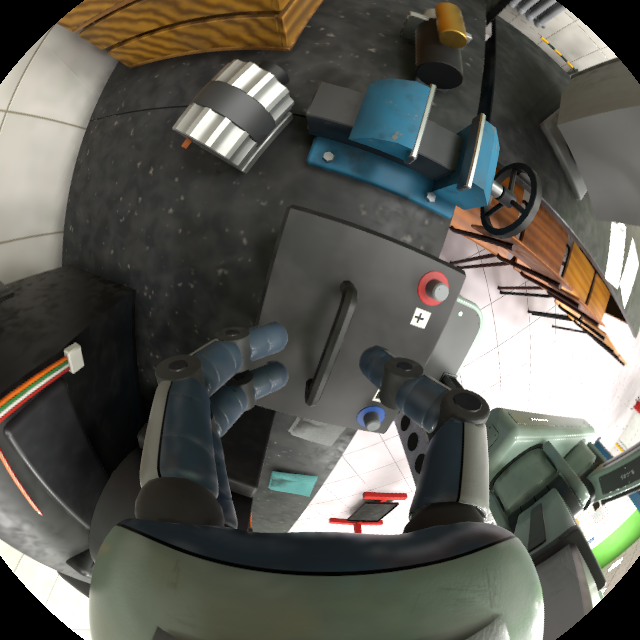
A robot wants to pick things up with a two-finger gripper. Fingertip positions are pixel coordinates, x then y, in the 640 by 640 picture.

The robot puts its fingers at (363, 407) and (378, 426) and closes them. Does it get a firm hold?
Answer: Yes

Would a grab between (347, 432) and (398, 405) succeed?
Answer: Yes

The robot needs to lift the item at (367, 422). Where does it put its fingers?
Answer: [[364, 433], [378, 399]]

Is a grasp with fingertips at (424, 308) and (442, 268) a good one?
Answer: Yes

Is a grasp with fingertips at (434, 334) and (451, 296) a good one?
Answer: No

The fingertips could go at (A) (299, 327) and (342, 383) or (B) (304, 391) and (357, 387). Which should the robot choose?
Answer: A

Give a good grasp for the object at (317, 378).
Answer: [[310, 334], [347, 345]]

